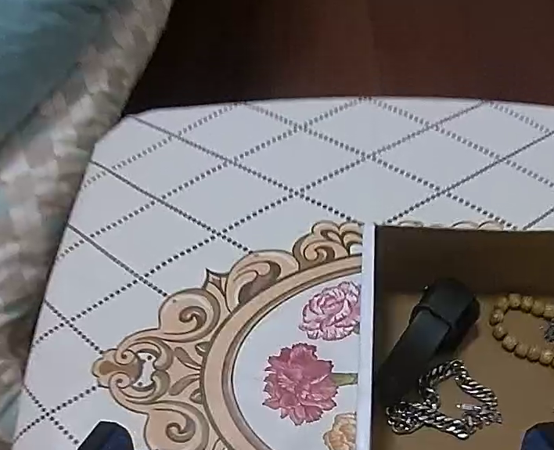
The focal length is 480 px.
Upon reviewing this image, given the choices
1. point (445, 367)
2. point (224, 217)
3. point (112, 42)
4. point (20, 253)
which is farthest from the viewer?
point (112, 42)

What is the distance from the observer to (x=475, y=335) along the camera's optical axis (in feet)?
0.888

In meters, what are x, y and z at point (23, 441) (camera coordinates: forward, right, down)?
(0.269, -0.177, 0.139)

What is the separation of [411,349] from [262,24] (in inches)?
48.40

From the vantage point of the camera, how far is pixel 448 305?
23.3 cm

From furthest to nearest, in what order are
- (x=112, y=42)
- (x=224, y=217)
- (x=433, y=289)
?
(x=112, y=42) → (x=224, y=217) → (x=433, y=289)

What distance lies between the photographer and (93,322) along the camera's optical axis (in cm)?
31.4

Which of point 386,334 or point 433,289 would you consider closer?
point 433,289

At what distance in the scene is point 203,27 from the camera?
130.9 centimetres

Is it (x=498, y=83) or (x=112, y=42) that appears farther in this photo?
(x=498, y=83)

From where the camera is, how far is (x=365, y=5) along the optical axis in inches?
50.57

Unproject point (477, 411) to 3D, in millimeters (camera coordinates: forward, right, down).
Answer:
(244, 115, 106)

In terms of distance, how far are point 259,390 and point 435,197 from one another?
182 millimetres

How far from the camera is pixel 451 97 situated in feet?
3.398

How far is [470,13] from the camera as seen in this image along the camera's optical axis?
1.230 m

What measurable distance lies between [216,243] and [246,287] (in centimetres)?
4.2

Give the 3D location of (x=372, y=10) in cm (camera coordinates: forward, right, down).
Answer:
(126.7, 25.9, -62.3)

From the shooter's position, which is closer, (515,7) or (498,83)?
(498,83)

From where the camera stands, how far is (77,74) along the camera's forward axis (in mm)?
476

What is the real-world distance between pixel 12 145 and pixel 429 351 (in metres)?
0.401

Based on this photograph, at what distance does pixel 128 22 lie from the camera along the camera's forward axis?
554mm

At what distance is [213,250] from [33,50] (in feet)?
0.882

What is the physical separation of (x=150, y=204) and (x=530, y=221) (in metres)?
0.284
